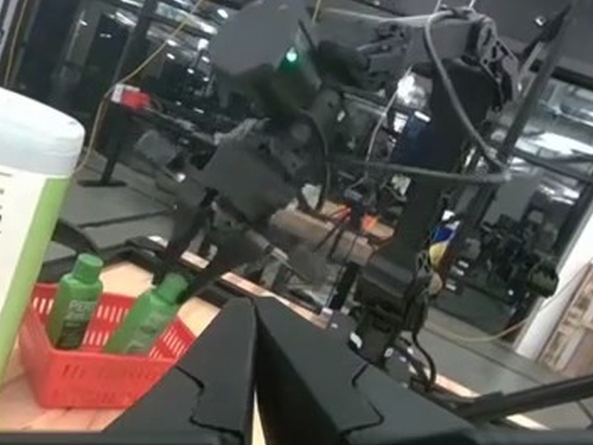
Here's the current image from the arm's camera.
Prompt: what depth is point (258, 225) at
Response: 16.5 in

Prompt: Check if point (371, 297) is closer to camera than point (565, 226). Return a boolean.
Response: true

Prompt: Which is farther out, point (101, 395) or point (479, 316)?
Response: point (479, 316)

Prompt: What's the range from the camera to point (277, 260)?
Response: 17.9 in

